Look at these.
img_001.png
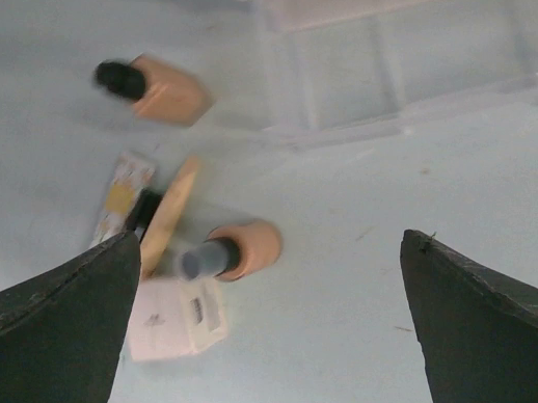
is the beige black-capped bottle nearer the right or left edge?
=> left
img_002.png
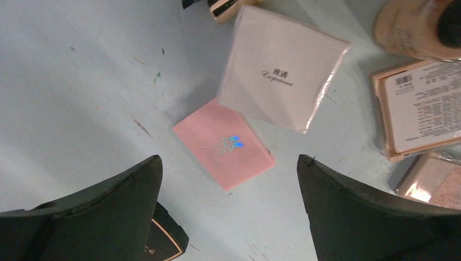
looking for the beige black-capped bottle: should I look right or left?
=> right
